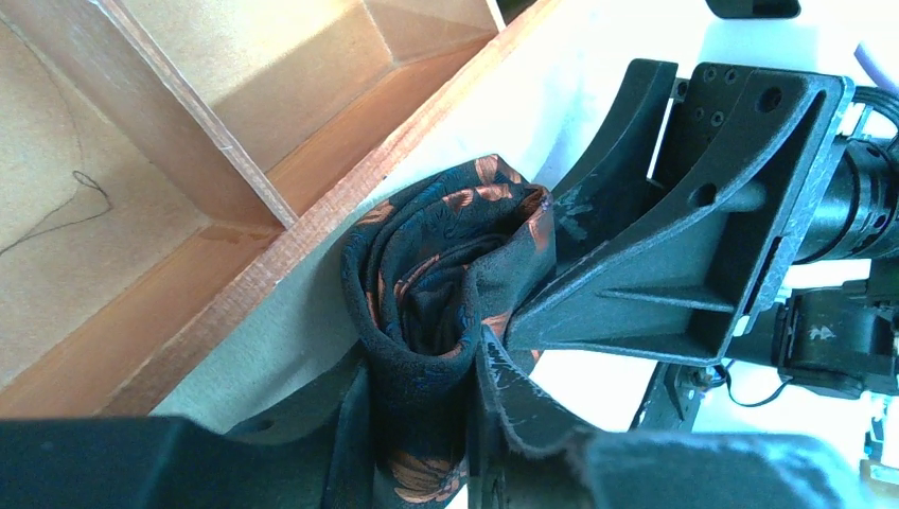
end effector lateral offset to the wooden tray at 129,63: 4.5 centimeters left
